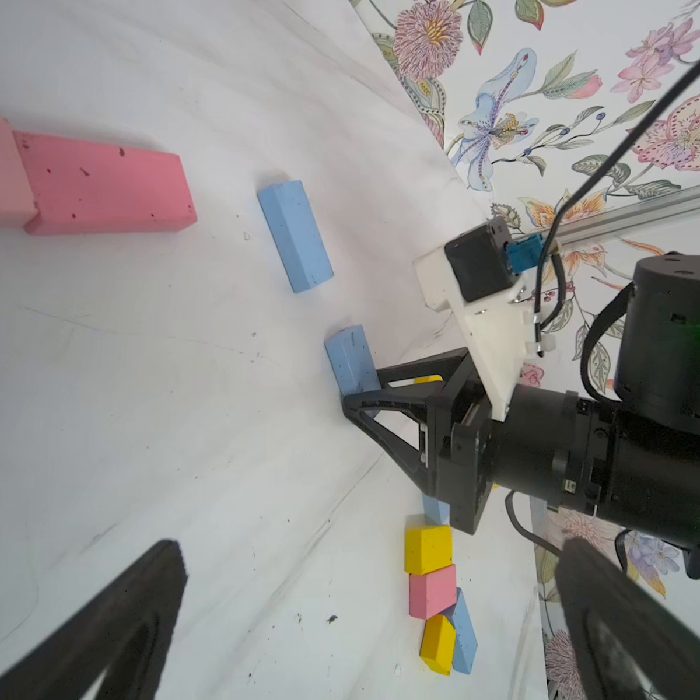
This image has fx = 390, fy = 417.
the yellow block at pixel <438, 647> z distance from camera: 12.0 in
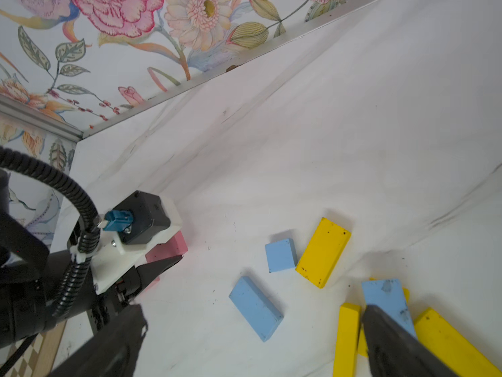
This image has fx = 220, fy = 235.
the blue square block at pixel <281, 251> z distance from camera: 9.8 in
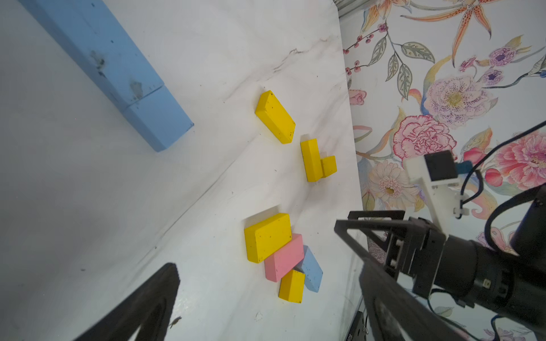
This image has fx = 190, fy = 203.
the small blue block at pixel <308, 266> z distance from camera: 9.9 in
